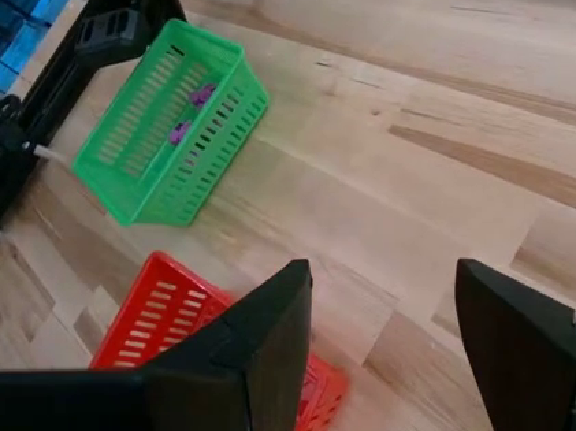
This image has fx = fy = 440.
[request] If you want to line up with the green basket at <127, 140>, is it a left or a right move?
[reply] left
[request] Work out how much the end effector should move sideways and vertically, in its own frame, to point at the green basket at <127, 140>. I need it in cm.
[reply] 20.3 to the left and 3.0 down
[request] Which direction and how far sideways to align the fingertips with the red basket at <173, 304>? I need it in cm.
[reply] 13.0 to the left
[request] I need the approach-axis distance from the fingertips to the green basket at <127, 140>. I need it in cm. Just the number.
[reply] 28.1
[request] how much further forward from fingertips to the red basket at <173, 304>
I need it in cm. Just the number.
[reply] 16.0
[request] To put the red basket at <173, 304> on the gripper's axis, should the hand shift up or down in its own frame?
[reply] down
